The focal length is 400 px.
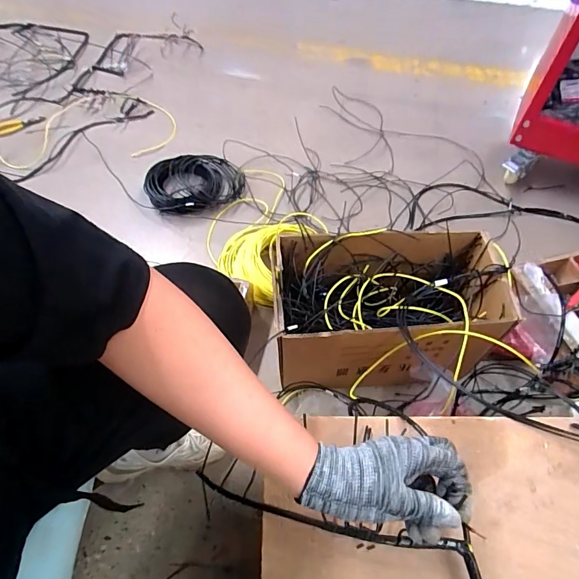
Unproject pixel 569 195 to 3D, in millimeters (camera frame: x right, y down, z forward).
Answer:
(810, -262, 1187)

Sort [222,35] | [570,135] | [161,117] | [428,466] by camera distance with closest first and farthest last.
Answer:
[428,466] → [570,135] → [161,117] → [222,35]

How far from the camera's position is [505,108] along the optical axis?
1357 millimetres

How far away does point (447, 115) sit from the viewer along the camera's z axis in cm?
148.7

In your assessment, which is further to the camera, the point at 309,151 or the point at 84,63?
the point at 84,63

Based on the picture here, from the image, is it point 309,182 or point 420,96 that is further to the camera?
point 420,96

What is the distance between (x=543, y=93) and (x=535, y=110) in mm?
35

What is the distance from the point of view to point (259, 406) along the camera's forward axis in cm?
30.2

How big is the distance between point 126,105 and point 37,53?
43.7 centimetres

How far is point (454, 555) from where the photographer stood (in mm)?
402

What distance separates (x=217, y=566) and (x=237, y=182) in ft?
3.020

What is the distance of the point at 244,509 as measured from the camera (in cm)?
68.0

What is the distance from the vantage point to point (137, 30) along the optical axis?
4.955ft

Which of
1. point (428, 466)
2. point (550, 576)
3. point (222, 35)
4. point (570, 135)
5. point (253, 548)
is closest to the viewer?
point (428, 466)

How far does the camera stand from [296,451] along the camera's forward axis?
0.298 meters

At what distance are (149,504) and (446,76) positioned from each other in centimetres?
160.9

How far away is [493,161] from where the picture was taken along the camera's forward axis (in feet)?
4.311

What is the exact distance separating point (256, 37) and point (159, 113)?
1.809 ft

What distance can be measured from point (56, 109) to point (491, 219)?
1352 millimetres

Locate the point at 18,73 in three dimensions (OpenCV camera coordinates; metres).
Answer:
(-0.930, -0.730, 1.442)

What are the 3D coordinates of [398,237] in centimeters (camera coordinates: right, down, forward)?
(19.9, -9.1, 74.1)

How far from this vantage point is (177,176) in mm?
1139

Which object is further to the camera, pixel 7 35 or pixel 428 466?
pixel 7 35
